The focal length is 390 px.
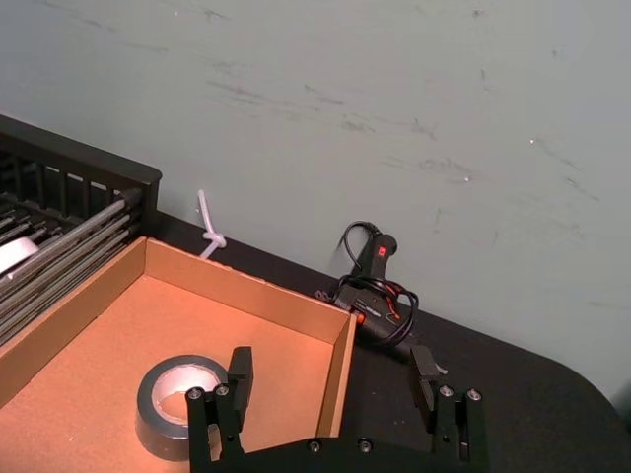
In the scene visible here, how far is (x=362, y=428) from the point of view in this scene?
0.949ft

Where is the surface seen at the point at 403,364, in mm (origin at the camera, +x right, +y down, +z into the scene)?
(79, 112, 357)

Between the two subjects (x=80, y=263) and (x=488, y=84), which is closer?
(x=80, y=263)

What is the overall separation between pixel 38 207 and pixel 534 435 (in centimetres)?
49.5

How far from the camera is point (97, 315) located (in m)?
0.303

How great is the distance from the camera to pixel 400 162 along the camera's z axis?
0.377 m

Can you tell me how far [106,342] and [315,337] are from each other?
0.551 feet

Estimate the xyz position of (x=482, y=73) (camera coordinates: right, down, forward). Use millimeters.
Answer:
(140, -144, 328)

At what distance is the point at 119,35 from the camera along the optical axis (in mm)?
385

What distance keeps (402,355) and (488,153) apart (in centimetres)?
20.1

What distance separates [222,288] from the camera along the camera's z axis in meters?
0.348

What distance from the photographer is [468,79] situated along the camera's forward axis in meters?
0.332

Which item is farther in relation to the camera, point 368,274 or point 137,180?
point 368,274

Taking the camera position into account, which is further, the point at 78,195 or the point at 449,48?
the point at 78,195

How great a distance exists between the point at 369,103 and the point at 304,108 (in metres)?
0.063

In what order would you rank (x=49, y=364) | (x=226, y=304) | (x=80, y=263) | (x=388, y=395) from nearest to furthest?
(x=49, y=364) → (x=80, y=263) → (x=388, y=395) → (x=226, y=304)

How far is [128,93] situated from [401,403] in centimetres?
40.8

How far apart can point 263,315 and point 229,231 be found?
0.143 m

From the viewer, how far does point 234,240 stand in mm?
447

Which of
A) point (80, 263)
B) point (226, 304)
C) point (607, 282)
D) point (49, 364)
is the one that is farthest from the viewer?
point (607, 282)

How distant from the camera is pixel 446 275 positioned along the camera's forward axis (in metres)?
0.421

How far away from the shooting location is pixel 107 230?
0.302 m

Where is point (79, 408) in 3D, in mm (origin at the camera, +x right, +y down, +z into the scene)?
(-150, 105, 242)
